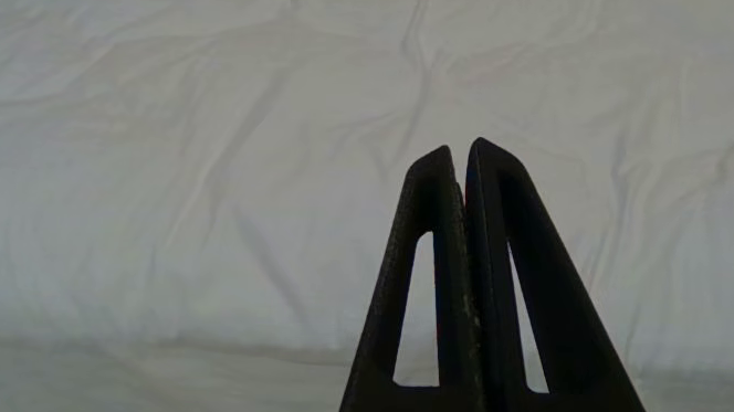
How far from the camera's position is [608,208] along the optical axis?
473 millimetres

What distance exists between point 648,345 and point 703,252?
0.242ft

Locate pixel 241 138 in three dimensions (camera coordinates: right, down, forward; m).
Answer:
(-0.093, -0.050, 0.539)

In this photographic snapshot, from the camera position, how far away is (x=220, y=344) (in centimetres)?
45.5

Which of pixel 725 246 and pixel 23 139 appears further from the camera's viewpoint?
pixel 23 139

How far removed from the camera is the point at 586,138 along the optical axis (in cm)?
52.2

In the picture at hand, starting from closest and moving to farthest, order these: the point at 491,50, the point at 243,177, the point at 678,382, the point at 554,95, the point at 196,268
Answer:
the point at 678,382, the point at 196,268, the point at 243,177, the point at 554,95, the point at 491,50

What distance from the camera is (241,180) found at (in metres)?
0.51

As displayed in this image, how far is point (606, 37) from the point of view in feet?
2.05

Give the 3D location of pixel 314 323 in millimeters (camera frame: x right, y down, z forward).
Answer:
(-32, 72, 443)

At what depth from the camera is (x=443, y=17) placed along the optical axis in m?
0.66

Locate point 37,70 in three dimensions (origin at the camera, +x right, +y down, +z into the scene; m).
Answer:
(-0.282, -0.117, 0.624)

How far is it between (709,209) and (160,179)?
0.38 metres

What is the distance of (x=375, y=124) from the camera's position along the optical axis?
544 mm

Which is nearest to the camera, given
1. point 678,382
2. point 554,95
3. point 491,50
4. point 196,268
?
point 678,382

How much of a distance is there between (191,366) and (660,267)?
30.5 cm

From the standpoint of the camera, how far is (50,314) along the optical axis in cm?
46.9

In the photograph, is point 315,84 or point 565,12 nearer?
point 315,84

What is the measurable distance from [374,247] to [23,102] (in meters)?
0.33

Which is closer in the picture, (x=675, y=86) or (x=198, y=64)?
(x=675, y=86)

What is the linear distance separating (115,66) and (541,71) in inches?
14.16

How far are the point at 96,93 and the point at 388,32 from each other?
9.94 inches

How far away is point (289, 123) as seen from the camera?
1.803ft
